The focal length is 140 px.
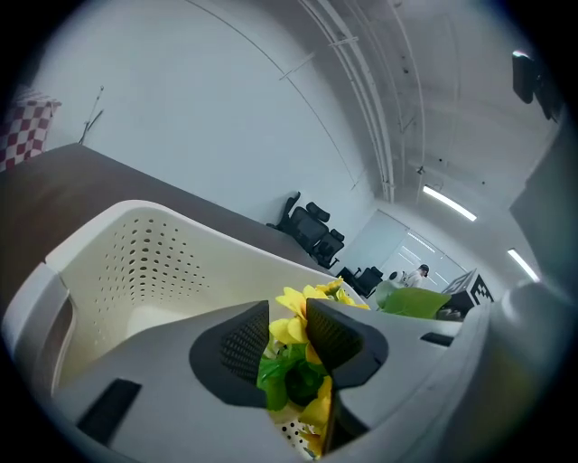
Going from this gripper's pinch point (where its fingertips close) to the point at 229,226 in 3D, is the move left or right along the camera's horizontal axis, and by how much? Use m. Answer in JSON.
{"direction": "left", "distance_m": 0.224}

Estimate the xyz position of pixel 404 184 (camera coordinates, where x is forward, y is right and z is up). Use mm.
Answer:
(2858, 3064, 1240)

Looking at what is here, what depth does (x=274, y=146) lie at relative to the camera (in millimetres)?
1502

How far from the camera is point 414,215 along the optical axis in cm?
275.7

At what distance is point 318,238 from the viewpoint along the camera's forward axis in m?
1.664

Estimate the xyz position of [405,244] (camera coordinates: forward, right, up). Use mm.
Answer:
(2754, 2919, -346)

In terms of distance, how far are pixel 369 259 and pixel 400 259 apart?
2.551 ft

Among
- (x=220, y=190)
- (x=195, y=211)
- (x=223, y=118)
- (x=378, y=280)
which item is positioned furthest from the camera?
(x=378, y=280)

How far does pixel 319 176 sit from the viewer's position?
2111 mm

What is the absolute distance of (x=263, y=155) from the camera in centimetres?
150.6

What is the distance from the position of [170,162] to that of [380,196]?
4544mm

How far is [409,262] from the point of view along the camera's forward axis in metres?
2.592

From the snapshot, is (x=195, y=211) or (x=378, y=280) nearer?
(x=195, y=211)

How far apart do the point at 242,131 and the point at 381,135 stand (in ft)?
6.844

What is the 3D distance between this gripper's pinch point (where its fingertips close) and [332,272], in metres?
3.996

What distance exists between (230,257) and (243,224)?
466 millimetres

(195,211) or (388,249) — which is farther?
(388,249)

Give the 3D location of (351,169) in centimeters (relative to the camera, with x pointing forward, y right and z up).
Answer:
(240.1, 124.3, 120.5)

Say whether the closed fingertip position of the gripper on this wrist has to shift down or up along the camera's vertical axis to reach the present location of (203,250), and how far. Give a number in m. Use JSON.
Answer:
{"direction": "up", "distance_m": 0.034}

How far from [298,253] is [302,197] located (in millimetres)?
1575

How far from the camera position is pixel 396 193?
10.377 feet

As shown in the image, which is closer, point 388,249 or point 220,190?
point 220,190

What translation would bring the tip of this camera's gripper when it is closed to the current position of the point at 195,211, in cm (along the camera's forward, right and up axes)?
(28.4, -31.3, 11.8)

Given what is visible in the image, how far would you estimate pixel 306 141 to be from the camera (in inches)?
65.56

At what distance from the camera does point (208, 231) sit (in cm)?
11.4

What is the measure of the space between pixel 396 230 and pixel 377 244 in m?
0.631

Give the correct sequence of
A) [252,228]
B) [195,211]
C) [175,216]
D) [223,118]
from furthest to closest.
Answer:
[223,118]
[252,228]
[195,211]
[175,216]
